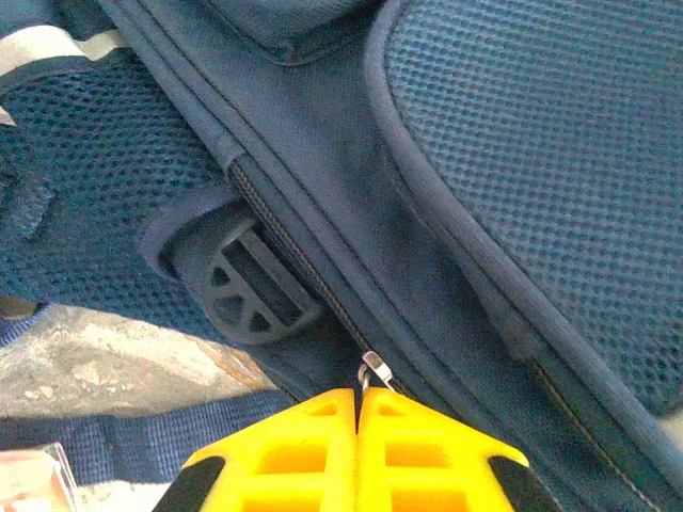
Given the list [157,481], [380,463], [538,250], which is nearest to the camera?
[380,463]

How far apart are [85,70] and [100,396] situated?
113mm

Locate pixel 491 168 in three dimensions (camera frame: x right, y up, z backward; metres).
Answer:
(0.033, 0.019, -0.089)

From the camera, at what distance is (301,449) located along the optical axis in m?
0.071

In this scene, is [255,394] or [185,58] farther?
[255,394]

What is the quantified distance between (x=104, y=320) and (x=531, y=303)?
0.149m

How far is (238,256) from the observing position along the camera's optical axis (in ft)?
0.336

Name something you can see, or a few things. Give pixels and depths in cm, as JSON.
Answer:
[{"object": "loose strap", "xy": [118, 433], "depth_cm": 14.6}]

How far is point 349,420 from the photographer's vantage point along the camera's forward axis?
0.074 meters

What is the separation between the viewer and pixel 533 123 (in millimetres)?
92

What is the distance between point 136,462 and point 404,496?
127mm

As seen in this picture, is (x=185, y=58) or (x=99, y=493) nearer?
(x=185, y=58)

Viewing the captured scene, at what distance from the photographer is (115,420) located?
0.486 ft

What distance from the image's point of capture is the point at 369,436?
68mm

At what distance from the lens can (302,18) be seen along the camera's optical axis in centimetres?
10.7

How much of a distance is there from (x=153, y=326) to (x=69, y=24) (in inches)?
4.04

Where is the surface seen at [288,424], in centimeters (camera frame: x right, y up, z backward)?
(-0.9, -2.9, -7.3)

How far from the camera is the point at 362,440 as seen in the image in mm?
67
